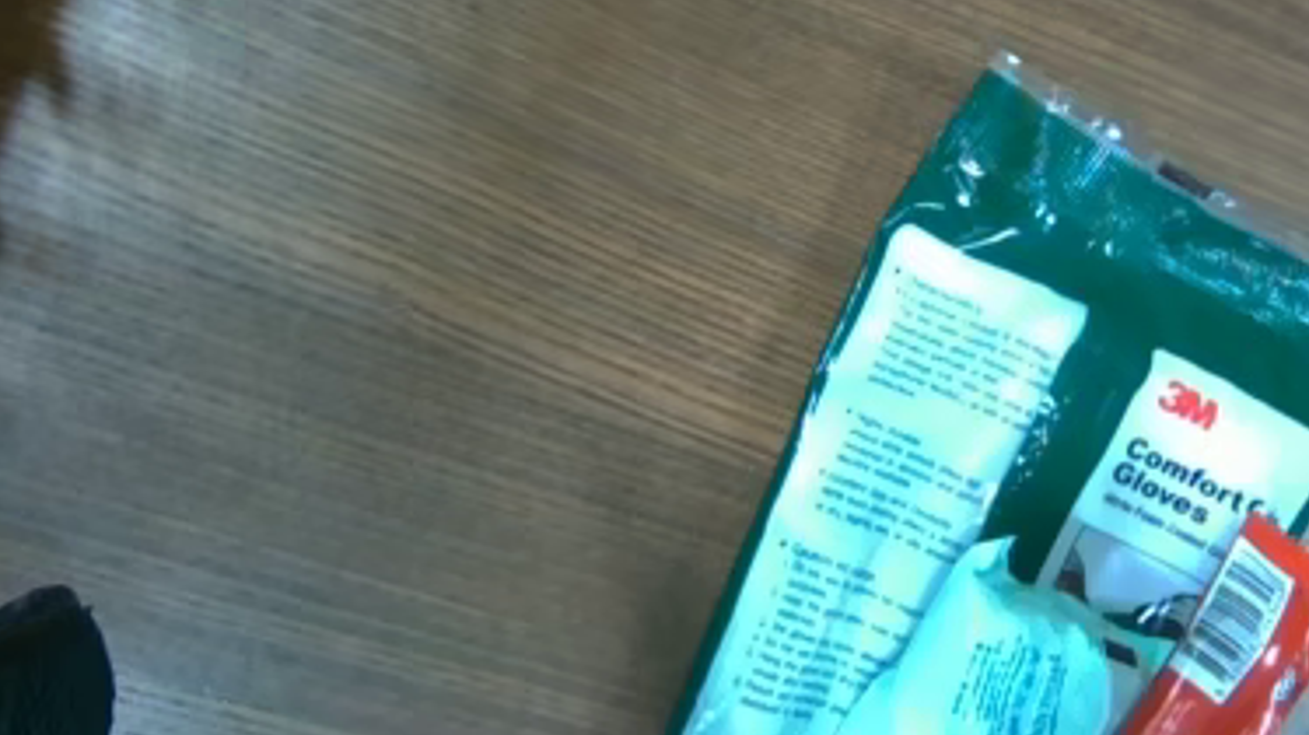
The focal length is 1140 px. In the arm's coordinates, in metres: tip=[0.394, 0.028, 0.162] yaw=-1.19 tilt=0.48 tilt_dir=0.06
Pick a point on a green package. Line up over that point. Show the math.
Green package: at (1093, 372)
Spot straight below the gripper: (626, 389)
Error right in the image: about 0.110 m
Error up in the image: about 0.004 m
Image right, in the arm's axes = (cos(yaw), sin(yaw)) = (cos(-1.19), sin(-1.19)) = (0.372, -0.928)
Image up, in the arm's axes = (-sin(yaw), cos(yaw)) = (0.928, 0.372)
Move = error right * image right + error up * image up = 0.110 * (0.372, -0.928) + 0.004 * (0.928, 0.372) = (0.045, -0.101) m
Goal = tip + move = (0.394, 0.028) + (0.045, -0.101) = (0.439, -0.073) m
Distance to move = sqrt(0.045^2 + (-0.101)^2) = 0.111 m
Lined up already (within 0.02 m)? 0.111 >= 0.02, so no
